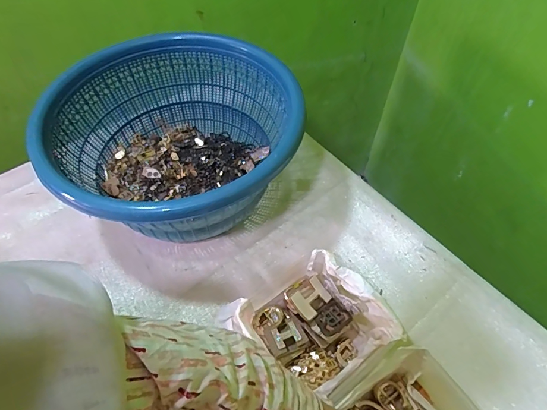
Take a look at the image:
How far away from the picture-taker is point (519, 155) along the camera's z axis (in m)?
0.888

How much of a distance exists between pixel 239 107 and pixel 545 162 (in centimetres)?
71.5

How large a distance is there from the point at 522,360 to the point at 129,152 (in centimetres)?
71.1

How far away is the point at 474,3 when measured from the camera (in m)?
0.936

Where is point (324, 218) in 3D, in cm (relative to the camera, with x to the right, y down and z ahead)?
(9.1, 2.4, 64.9)

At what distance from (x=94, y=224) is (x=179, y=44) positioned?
1.158ft

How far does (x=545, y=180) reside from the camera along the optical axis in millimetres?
852

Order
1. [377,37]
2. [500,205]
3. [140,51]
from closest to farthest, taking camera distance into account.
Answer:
[140,51]
[500,205]
[377,37]

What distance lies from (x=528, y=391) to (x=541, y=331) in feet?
0.327

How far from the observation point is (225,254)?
0.608 meters

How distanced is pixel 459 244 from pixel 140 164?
98.6cm

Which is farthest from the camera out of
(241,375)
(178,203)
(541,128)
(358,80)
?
(358,80)

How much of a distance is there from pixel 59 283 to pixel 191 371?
0.345 ft

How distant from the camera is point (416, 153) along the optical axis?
1.296 metres

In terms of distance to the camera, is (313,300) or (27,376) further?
(313,300)

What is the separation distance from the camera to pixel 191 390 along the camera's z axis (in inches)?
9.92

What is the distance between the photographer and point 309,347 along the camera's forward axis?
50.7 centimetres

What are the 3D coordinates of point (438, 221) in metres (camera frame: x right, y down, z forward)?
(0.564, 0.056, 1.235)

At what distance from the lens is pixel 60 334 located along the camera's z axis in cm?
20.2

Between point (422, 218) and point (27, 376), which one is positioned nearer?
point (27, 376)

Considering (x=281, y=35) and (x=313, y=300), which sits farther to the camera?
(x=281, y=35)

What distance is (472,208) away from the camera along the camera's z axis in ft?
3.541

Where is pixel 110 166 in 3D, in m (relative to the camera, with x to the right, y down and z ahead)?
(-0.293, -0.069, 0.647)
